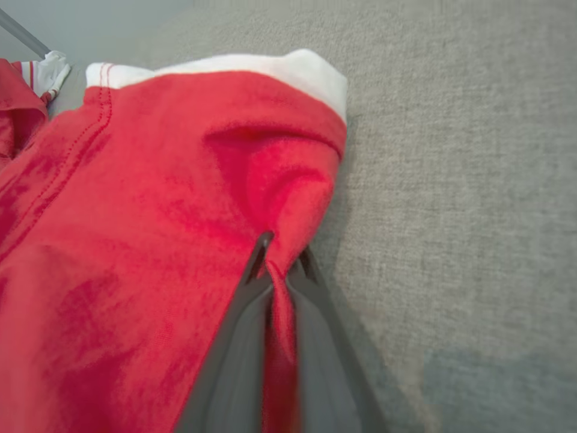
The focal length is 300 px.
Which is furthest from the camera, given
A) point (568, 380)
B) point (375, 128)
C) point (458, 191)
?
point (375, 128)

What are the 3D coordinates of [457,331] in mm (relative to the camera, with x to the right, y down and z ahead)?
(43, 29, 77)

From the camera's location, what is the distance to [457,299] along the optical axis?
80 millimetres

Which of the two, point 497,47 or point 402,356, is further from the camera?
point 497,47

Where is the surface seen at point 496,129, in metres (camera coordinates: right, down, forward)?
(0.063, -0.026, 0.092)

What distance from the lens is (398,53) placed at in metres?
0.120

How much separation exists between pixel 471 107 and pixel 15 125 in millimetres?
379

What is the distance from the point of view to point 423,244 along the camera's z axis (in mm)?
88

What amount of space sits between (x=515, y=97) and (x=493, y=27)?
0.113 ft

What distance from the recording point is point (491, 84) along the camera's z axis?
0.324ft

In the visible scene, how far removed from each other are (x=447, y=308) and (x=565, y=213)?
0.038 meters

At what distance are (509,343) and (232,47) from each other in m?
0.190

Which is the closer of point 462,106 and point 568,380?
point 568,380

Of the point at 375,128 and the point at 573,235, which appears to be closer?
the point at 573,235

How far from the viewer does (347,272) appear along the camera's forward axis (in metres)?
0.093

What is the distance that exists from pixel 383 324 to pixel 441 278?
0.020 meters

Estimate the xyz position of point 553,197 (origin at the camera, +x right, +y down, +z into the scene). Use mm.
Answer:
(69, -5, 79)

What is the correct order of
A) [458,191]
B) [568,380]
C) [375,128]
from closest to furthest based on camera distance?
[568,380] → [458,191] → [375,128]

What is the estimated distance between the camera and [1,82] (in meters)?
0.265

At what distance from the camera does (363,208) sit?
0.099 m

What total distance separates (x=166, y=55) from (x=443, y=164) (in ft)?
0.721

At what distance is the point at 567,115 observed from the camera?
0.281 ft

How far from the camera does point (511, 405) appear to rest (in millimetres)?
68
